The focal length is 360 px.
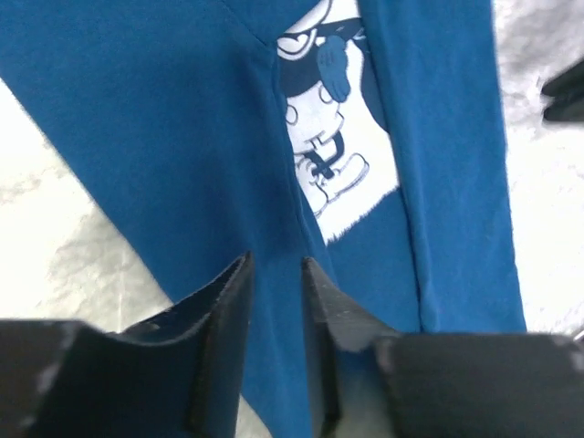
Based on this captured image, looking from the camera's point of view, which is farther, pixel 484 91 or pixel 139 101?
pixel 484 91

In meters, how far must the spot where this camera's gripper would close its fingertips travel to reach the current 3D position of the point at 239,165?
0.048

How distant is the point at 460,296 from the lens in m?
0.278

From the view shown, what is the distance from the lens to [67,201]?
14.4 centimetres

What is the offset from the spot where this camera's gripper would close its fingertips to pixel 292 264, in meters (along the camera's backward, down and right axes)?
(-0.047, 0.006, 0.007)

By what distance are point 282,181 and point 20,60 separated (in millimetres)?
110

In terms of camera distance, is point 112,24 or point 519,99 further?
point 519,99

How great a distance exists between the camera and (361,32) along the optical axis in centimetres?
17.9

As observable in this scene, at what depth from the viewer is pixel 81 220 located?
5.82 inches

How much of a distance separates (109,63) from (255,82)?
56mm

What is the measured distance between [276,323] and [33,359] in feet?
0.585

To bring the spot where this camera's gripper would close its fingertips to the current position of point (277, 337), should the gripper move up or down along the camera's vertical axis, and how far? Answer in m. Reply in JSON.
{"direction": "down", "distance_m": 0.049}

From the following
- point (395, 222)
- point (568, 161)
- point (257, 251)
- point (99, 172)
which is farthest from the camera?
point (568, 161)

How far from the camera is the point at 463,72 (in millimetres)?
214

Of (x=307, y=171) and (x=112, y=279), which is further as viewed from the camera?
(x=307, y=171)

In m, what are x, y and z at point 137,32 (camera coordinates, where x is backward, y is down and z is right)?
(-0.130, -0.069, -0.056)

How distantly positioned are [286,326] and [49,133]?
14.8cm

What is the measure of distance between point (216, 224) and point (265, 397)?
117 mm

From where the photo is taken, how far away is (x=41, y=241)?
0.143m

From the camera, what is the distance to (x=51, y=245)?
0.145 meters

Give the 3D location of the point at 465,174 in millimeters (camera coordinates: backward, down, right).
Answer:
(-242, -32, 119)

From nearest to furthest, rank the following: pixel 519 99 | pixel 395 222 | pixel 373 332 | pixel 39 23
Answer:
pixel 373 332, pixel 39 23, pixel 395 222, pixel 519 99

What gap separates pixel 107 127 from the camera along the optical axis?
135mm

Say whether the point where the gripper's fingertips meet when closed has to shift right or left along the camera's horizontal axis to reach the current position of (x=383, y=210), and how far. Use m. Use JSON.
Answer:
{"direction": "right", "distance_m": 0.063}

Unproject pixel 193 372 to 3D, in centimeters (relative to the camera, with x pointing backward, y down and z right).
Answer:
(-6.4, 2.7, -1.8)

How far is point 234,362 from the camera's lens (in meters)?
0.108

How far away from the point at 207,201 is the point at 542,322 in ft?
1.242
